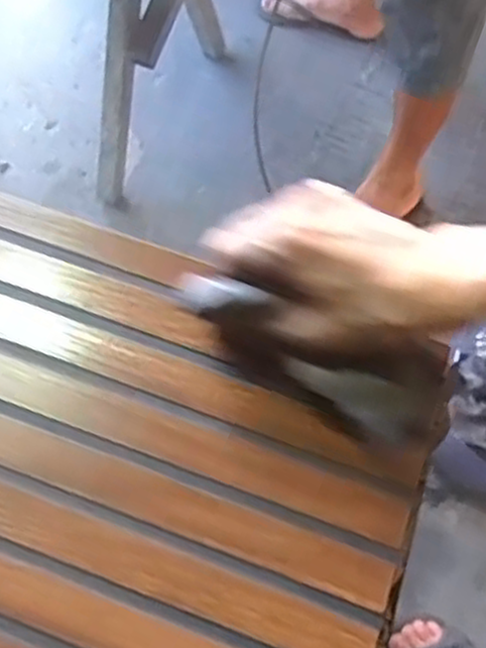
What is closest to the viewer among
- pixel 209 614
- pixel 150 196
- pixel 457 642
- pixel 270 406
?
pixel 209 614

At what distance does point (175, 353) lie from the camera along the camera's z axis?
43.7cm

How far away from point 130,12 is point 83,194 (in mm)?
371

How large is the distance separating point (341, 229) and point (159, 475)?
6.32 inches

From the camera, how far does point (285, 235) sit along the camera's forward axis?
0.367 m

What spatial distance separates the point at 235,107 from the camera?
1.517 m

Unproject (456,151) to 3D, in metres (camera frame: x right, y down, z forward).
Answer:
(0.409, -0.330, 1.442)

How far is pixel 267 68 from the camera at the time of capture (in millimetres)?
1473

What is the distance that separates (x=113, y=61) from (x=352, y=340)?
94.6 cm

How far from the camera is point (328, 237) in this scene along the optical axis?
36.8 centimetres

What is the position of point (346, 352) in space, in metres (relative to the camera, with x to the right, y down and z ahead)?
(0.052, 0.014, 0.388)

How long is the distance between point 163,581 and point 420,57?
88.4 centimetres

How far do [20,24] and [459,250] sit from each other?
4.522 ft

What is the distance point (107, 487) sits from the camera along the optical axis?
1.341 ft

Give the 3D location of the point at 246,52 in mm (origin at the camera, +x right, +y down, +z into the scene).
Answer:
(7, -555, 1527)

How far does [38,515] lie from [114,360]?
0.294 ft

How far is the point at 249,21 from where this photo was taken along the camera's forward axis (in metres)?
1.525

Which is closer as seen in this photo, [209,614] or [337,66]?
[209,614]

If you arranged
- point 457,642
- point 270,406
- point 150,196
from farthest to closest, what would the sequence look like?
point 150,196
point 457,642
point 270,406

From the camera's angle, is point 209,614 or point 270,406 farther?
point 270,406

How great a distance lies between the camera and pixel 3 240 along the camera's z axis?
18.01 inches

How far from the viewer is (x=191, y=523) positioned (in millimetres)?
403
